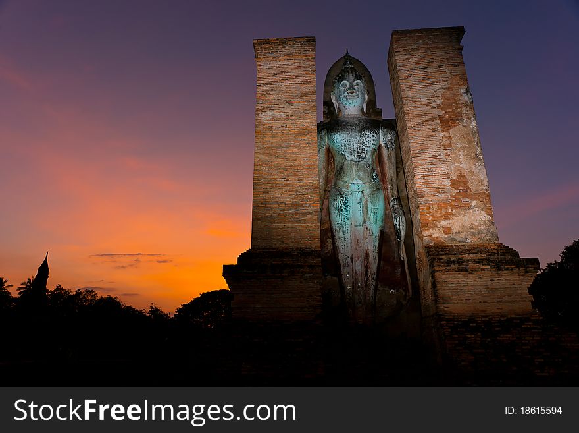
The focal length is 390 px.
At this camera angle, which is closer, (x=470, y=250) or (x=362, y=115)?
(x=470, y=250)

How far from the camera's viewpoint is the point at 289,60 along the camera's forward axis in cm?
757

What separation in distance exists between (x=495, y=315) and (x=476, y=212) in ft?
5.57

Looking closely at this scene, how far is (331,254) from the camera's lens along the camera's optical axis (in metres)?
7.32

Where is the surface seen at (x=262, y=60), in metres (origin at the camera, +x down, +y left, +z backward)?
(-3.05, 0.52, -7.63)

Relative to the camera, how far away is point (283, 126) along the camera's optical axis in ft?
23.1

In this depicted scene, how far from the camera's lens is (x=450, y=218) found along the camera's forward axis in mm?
6387

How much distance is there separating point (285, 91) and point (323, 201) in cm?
219

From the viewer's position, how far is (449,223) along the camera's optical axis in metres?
6.36

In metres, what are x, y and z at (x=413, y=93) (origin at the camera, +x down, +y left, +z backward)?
(-2.31, -2.33, -7.29)

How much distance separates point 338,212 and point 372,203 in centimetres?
68

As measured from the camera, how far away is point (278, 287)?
5816 millimetres

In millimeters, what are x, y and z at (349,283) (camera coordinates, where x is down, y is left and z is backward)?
(1204, -1091, -7035)

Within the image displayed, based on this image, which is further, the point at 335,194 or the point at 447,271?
the point at 335,194

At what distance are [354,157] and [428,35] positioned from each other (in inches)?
110

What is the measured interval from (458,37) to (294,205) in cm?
473

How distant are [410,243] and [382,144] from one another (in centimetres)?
206

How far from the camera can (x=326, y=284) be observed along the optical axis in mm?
7113

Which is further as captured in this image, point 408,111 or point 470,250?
point 408,111

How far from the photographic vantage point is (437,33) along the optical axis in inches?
300

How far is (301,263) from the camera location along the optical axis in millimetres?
5895
